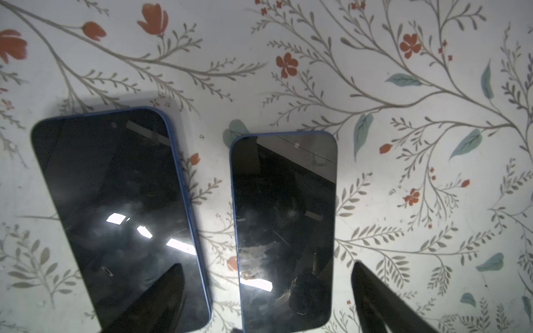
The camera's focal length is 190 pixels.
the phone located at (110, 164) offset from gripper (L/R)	91 mm left
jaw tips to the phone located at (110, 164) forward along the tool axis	35 mm
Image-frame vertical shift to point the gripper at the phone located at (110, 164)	up
